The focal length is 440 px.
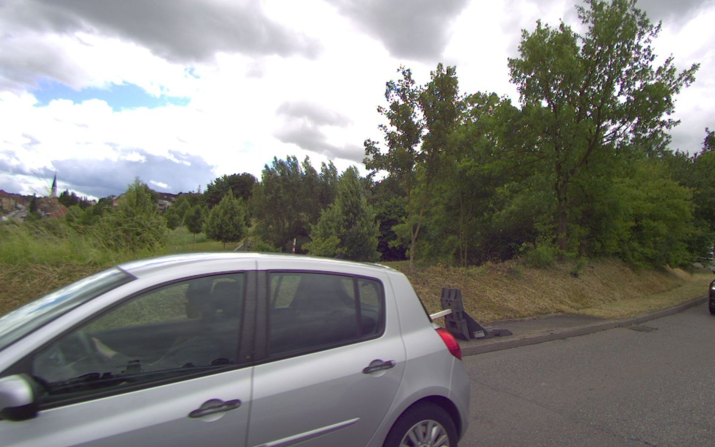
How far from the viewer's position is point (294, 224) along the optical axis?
68885mm

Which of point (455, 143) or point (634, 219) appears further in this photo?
point (634, 219)

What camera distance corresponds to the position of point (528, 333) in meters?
7.45

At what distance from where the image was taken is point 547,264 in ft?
43.3

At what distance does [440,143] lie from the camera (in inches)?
439

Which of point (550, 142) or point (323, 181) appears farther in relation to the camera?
point (323, 181)

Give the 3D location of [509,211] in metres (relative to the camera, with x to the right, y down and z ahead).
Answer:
(7.26, -0.55, 21.21)

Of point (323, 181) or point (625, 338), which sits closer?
point (625, 338)

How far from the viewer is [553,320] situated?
8651 mm

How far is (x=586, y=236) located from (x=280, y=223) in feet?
173

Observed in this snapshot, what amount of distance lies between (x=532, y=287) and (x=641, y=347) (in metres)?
4.36

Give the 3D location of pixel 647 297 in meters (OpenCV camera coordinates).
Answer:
(8.22, 2.01, 12.39)

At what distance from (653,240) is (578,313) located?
11.7m

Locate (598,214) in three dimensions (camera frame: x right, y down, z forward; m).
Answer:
(9.11, -0.35, 16.71)

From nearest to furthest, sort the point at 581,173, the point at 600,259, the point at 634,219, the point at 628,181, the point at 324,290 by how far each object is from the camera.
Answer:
the point at 324,290, the point at 581,173, the point at 600,259, the point at 634,219, the point at 628,181

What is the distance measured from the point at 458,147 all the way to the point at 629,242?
407 inches

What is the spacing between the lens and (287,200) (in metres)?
62.9

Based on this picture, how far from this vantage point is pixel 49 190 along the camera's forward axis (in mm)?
7261

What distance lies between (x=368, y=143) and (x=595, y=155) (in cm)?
823

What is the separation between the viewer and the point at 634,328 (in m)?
8.51

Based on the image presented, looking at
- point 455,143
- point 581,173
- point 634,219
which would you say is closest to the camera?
point 455,143

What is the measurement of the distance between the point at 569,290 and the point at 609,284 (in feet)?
9.00

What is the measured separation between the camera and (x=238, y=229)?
1944 inches
